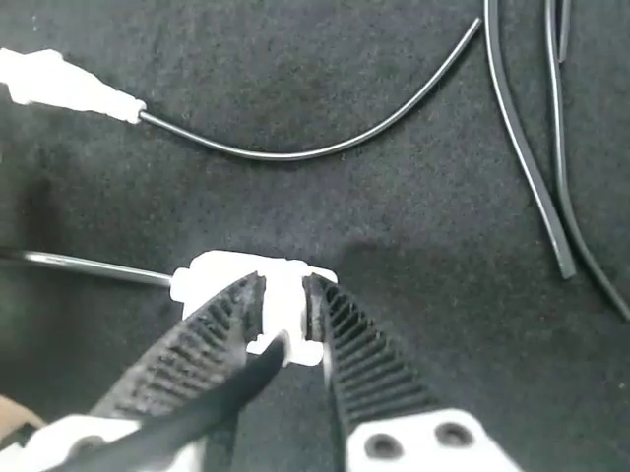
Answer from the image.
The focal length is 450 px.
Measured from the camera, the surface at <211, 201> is 16 cm away.
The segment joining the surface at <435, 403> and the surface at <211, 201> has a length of 10 cm.
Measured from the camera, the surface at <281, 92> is 15 cm away.
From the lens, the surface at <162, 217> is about 16 cm away.
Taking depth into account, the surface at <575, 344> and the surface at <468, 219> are 6 cm apart.
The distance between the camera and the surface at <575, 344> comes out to 15 cm.
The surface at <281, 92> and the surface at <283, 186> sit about 3 cm from each other.
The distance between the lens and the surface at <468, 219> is 15 cm.
